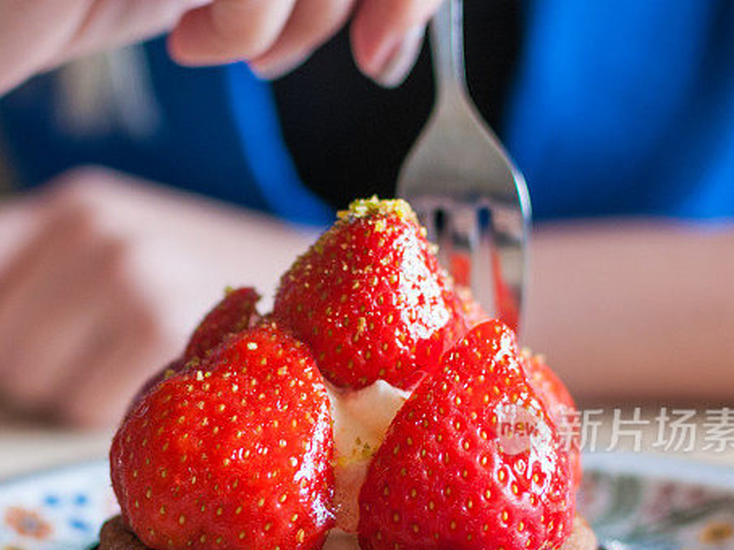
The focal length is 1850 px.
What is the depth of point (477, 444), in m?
0.30
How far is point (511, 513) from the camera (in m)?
0.30
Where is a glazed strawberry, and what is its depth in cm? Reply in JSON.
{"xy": [468, 466], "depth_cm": 29.5}
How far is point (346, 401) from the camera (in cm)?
31.7
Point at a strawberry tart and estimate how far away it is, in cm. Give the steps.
Location: (348, 465)
Edges: (115, 494), (571, 435)
Size in the image = sqrt((571 - 115)^2 + (494 - 435)^2) = 460 px
Physical size ≈ 7.5 cm
Distance = focal length * physical size / size in the image = 1850 * 7.5 / 460 = 30.2 cm
